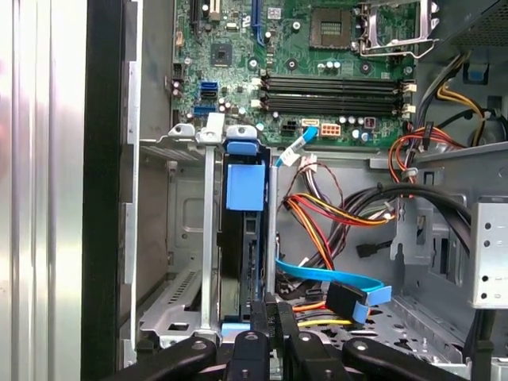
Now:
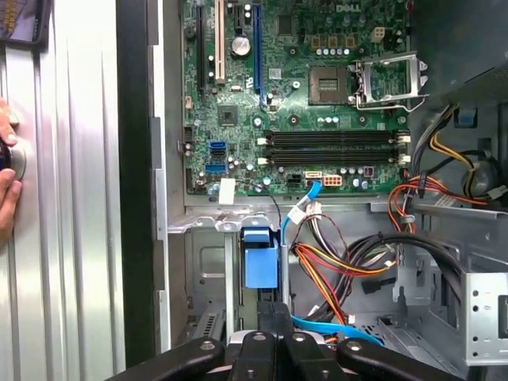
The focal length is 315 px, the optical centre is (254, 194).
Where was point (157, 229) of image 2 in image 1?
[127, 131]
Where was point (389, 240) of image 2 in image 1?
[388, 193]
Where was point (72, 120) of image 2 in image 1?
[52, 54]
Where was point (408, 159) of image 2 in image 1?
[413, 110]
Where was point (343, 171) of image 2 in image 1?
[342, 120]
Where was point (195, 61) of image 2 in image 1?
out of view
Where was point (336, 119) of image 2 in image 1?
[337, 65]
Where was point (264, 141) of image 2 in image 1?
[259, 82]
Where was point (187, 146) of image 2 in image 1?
[175, 84]
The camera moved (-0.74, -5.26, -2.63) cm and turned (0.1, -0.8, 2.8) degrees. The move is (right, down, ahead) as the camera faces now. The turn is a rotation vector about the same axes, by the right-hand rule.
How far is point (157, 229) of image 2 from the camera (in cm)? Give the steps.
Same point in image 1: (127, 131)
Lens distortion: small
With the camera's turn undone = (127, 131) rotated by (-0.1, 0.8, -2.8) degrees = (129, 138)
Parallax in y = 138 - 229 = -91 px
Pixels from centre = 138 - 194 = -56 px
Depth = (focal length × move down - pixels from centre × move ahead) / parallax = (315 × (-5.26) - (-56) × (-2.63)) / (-91) = (-1656.9 - 147.28) / (-91) = -1804.18 / (-91) = 19.8 cm
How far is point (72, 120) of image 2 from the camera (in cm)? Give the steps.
Same point in image 1: (52, 54)
Lens distortion: small
With the camera's turn undone = (52, 54) rotated by (-0.1, 0.8, -2.8) degrees = (52, 66)
Parallax in y = 66 - 120 = -54 px
Pixels from centre = 66 - 194 = -128 px
Depth = (focal length × move down - pixels from centre × move ahead) / parallax = (315 × (-5.26) - (-128) × (-2.63)) / (-54) = (-1656.9 - 336.64) / (-54) = -1993.54 / (-54) = 36.9 cm
